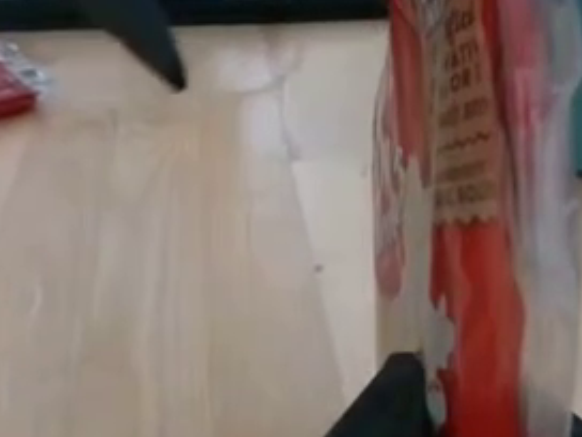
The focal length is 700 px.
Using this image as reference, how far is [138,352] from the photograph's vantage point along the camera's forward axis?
0.861 feet

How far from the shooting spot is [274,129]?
0.41 meters

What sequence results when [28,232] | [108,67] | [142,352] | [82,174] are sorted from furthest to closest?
1. [108,67]
2. [82,174]
3. [28,232]
4. [142,352]

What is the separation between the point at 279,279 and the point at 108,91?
21.3cm

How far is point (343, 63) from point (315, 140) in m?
0.11

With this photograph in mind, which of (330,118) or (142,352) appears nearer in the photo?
(142,352)

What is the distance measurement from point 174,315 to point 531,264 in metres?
0.23

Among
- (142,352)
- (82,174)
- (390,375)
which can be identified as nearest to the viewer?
(390,375)

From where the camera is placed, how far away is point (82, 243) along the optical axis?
32.0 centimetres

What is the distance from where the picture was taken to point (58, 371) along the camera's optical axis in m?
0.26

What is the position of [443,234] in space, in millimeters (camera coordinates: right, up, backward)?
(19, -2, -83)

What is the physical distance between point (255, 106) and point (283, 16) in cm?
14.4

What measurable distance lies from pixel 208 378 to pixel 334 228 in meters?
0.10

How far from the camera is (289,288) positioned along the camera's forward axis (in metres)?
0.29

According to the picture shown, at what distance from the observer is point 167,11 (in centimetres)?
53.1

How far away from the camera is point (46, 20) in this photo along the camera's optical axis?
528 mm

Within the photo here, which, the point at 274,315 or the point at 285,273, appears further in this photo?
the point at 285,273

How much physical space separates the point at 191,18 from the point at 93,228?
25.8 cm

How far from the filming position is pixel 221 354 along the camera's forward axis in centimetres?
26.0

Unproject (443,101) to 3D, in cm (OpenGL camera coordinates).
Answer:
(1.9, 1.4, -8.5)

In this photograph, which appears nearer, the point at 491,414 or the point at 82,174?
the point at 491,414

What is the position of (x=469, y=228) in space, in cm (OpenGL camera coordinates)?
(2.0, -0.1, -7.5)

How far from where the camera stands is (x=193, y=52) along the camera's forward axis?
1.633 ft
